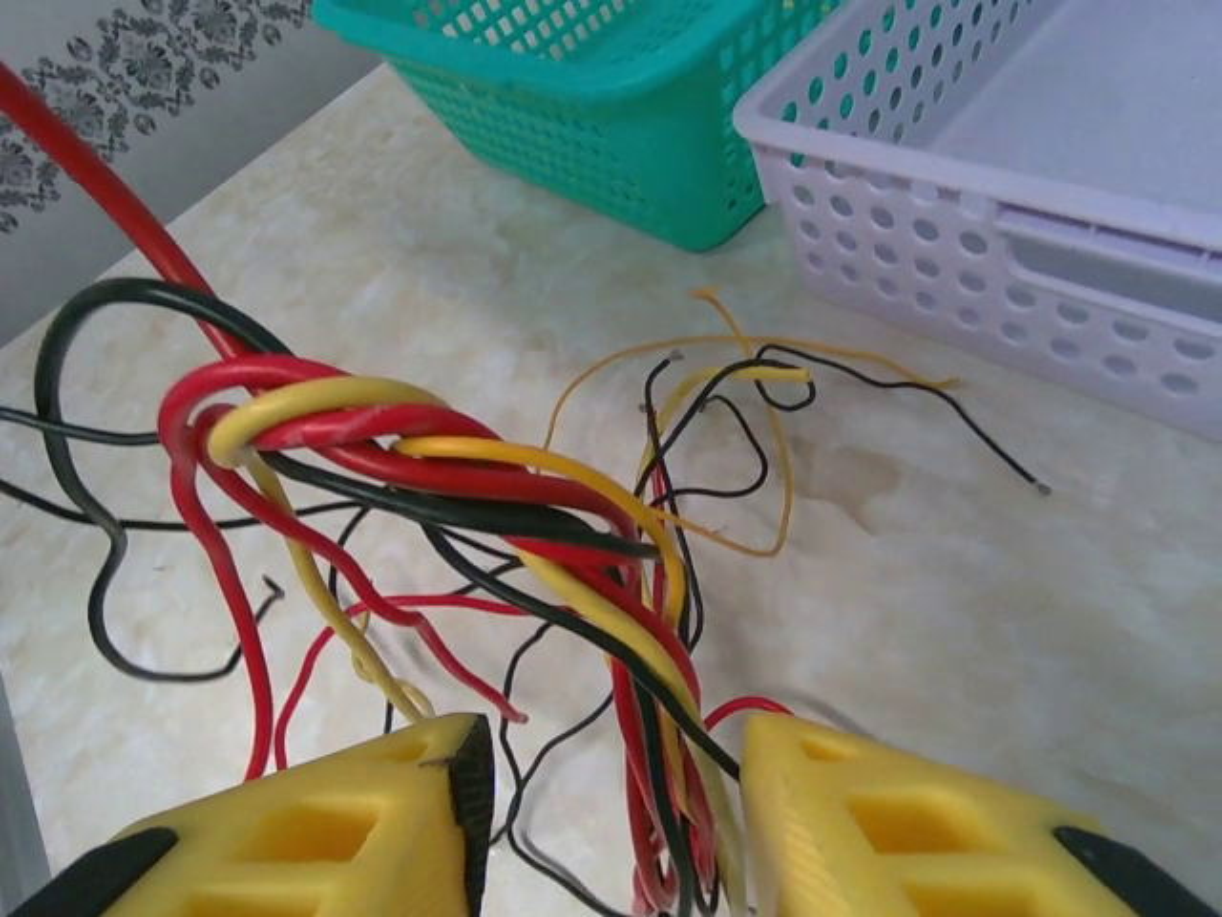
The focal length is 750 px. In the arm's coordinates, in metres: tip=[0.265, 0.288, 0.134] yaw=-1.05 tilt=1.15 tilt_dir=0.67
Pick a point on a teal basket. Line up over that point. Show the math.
Teal basket: at (600, 100)
Spot straight below the gripper: (773, 900)
Gap right in the picture ≈ -0.007 m
Gap up in the picture ≈ 0.203 m
Picture right, in the arm's axes = (cos(yaw), sin(yaw)) = (cos(-1.05), sin(-1.05)) = (0.498, -0.867)
Picture up, in the arm's axes = (-sin(yaw), cos(yaw)) = (0.867, 0.498)
Move = gap right × picture right + gap up × picture up = -0.007 × (0.498, -0.867) + 0.203 × (0.867, 0.498) = (0.173, 0.107) m
Target = tip + move = (0.265, 0.288) + (0.173, 0.107) = (0.438, 0.395) m
Length of the move = √(0.173² + 0.107²) = 0.203 m
Lined up already (within 0.02 m)? 0.203 ≥ 0.02, so no
